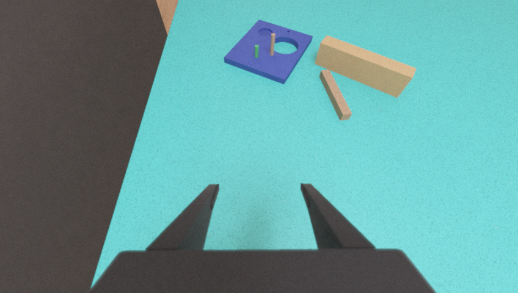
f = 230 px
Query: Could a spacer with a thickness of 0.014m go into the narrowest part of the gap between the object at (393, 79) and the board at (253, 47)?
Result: yes
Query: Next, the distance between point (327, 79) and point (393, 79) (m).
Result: 0.103
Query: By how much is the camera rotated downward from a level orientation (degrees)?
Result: 58
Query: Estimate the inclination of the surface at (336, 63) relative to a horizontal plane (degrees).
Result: 90
